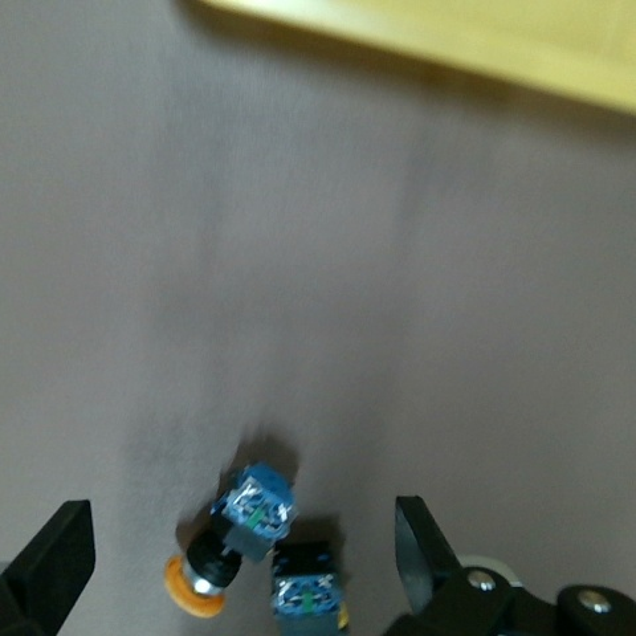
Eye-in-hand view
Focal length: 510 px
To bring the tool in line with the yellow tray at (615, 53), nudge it right.
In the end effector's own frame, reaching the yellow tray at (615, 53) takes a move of 6.8 inches right, 6.9 inches up and 3.8 inches forward.
